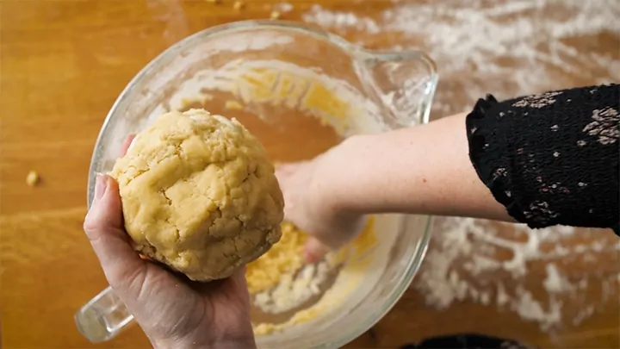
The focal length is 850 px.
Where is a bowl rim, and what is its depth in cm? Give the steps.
Location: (228, 30)
Edges: (112, 105), (424, 53)
Size in pixels = sqrt((424 - 112)^2 + (105 - 53)^2) = 316 px
Physical size: about 28.2 cm
Depth = focal length * physical size / size in pixels = 850 * 28.2 / 316 = 75.9 cm
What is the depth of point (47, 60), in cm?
81.4
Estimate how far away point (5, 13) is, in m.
0.820
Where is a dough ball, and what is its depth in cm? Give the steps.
Location: (200, 194)
Edges: (141, 132), (257, 256)
Size in pixels = sqrt((257 - 141)^2 + (256 - 132)^2) = 170 px
Physical size: about 11.5 cm
Depth = focal length * physical size / size in pixels = 850 * 11.5 / 170 = 57.5 cm
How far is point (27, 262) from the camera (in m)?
0.779
